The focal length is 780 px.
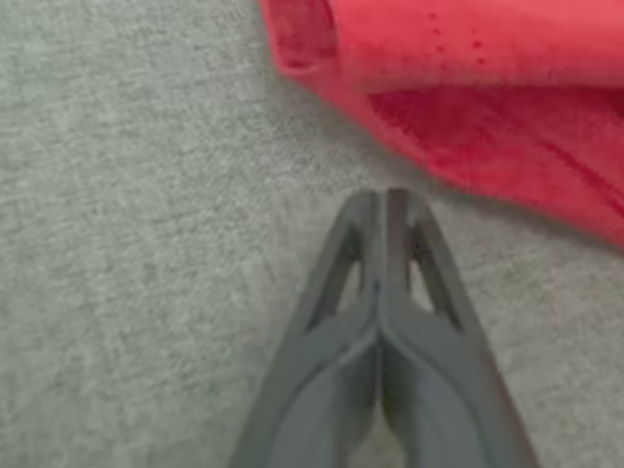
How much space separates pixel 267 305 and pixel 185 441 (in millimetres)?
20

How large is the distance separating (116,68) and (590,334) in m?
0.081

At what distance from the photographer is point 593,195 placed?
113 millimetres

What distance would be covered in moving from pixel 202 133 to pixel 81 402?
0.137 feet

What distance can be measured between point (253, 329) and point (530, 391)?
0.037m

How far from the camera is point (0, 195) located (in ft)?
0.353

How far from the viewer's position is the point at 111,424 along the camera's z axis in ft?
0.311

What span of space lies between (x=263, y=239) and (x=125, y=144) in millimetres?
25

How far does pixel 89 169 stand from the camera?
0.365 ft

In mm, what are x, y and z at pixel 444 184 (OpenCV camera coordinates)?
(20, -8, 119)

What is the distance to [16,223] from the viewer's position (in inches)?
4.17

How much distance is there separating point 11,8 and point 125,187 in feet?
0.132

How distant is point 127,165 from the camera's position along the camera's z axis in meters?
0.112

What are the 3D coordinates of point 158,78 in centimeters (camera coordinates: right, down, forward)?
(-2.4, -2.4, 12.1)

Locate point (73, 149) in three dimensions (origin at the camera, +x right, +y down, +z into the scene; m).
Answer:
(-0.034, -0.012, 0.113)

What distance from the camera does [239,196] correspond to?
11.2cm

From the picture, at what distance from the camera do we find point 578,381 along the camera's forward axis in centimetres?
10.5

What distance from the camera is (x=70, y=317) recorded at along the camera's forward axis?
0.100m
